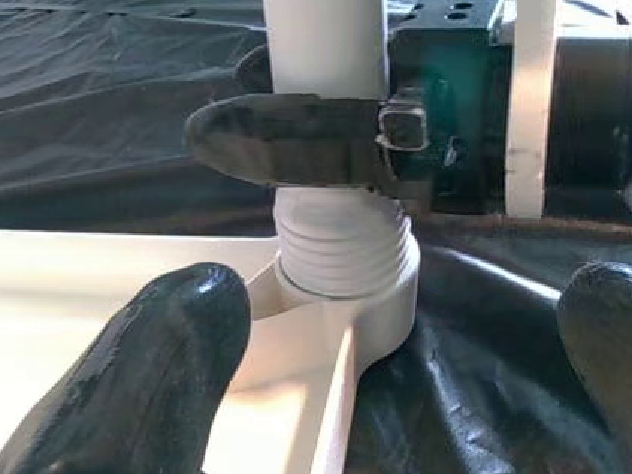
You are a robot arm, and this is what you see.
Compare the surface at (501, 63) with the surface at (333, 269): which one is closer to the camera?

the surface at (501, 63)

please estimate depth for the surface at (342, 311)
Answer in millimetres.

210 mm

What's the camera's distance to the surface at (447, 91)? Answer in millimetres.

158 mm

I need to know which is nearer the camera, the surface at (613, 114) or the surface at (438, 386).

the surface at (613, 114)

